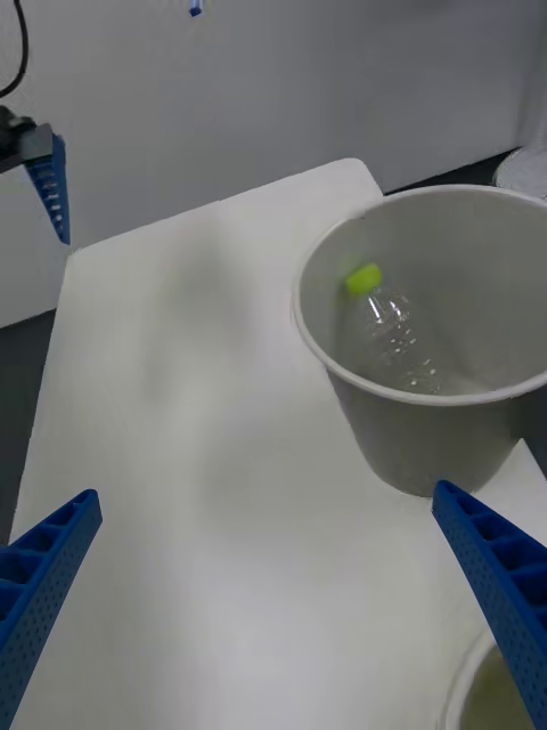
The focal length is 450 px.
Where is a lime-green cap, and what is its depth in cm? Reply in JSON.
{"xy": [369, 277], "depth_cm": 40.3}
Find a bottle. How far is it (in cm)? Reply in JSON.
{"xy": [376, 333], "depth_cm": 45.5}
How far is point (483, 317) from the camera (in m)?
0.428
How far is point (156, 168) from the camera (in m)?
1.663
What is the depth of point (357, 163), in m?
0.824
